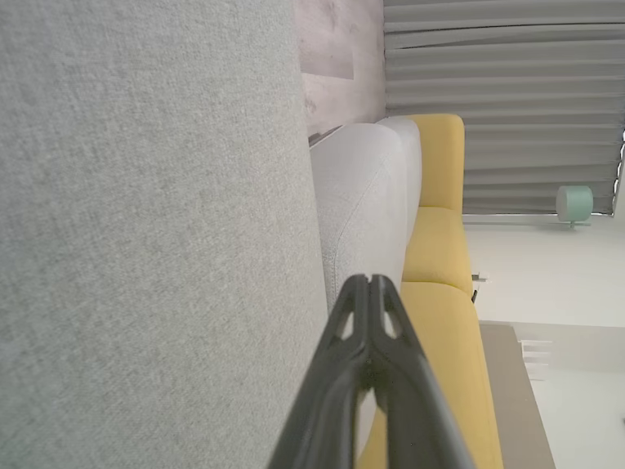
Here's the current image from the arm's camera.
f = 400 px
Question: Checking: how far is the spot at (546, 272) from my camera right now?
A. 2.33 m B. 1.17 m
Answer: A

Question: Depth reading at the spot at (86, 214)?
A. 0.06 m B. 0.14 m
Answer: B

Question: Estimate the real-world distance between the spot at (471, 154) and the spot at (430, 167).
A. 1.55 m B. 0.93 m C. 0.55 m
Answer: B

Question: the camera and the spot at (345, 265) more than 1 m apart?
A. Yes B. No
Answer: B

